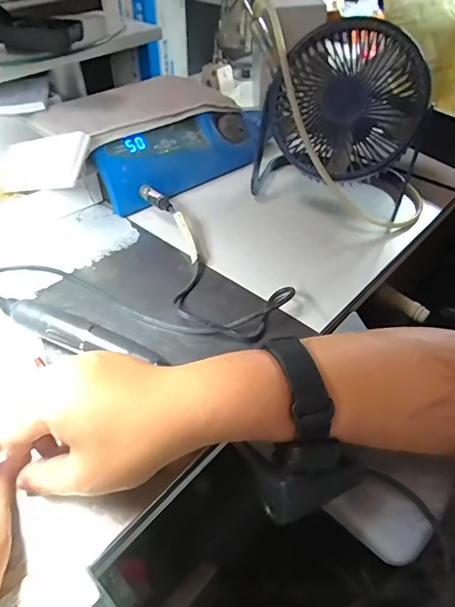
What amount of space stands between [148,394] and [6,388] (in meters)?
0.159

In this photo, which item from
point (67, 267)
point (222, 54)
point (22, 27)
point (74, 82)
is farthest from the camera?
point (222, 54)

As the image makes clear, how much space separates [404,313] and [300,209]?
176mm

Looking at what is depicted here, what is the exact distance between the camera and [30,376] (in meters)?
0.343

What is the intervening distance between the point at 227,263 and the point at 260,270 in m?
0.037

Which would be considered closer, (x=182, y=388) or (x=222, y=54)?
(x=182, y=388)

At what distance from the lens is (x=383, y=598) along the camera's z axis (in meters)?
0.433

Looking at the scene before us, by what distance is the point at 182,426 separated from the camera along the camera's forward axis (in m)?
0.249

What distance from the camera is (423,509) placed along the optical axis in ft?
1.040

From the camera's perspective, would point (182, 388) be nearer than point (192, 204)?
Yes

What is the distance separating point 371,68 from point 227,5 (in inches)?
15.09

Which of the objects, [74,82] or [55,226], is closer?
[55,226]

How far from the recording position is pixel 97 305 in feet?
1.323

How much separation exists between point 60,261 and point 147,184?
14.1 centimetres

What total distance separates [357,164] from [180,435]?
1.203 feet

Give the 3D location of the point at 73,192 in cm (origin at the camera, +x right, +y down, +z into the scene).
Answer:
(-17.8, -12.8, 49.8)

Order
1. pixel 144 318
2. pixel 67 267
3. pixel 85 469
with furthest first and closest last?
pixel 67 267, pixel 144 318, pixel 85 469

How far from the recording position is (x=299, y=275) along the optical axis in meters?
0.436

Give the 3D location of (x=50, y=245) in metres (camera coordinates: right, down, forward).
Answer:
(-0.194, -0.064, 0.474)

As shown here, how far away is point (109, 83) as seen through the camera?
30.61 inches

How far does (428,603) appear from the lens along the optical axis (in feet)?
1.394

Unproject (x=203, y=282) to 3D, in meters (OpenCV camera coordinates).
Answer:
(-0.024, -0.021, 0.429)

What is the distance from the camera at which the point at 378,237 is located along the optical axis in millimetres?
485
